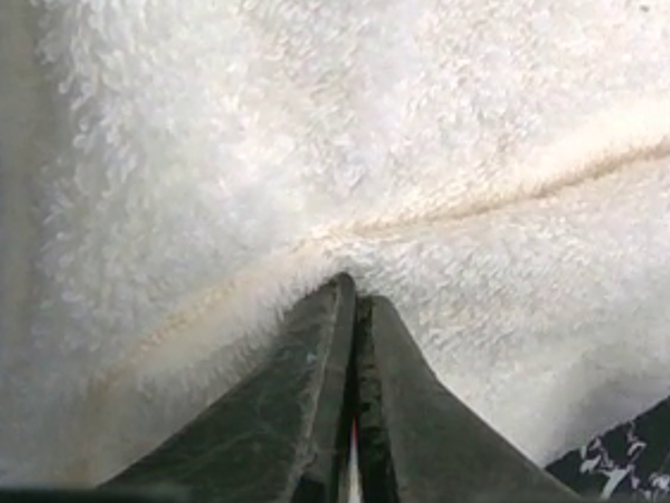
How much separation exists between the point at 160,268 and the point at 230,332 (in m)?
0.014

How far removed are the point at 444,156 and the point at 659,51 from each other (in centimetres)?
4.6

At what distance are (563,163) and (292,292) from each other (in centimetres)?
5.3

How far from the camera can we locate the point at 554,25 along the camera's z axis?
14.8 cm

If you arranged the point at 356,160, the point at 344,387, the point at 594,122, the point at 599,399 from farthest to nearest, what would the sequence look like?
the point at 599,399
the point at 594,122
the point at 356,160
the point at 344,387

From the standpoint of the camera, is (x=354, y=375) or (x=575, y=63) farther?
(x=575, y=63)

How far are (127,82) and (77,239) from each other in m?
0.019

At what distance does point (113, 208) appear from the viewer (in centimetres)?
11.4

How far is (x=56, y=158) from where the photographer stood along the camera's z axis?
10.9cm

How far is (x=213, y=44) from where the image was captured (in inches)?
4.50

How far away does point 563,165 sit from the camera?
0.534 ft

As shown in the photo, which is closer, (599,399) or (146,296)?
(146,296)

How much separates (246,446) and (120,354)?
41mm

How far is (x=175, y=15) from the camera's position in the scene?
0.109 m

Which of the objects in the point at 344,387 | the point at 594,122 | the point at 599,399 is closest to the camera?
the point at 344,387

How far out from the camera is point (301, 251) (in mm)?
136

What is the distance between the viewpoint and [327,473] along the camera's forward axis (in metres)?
0.083

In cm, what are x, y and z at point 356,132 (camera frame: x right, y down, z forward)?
(0.3, -1.6, 13.5)

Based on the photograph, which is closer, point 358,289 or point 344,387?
point 344,387

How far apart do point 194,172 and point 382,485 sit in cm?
5.0

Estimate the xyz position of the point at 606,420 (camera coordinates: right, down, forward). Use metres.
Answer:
(0.052, 0.032, 0.197)

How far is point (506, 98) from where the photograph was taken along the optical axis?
0.149m

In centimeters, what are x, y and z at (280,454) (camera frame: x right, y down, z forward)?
(-0.4, 1.7, 8.7)
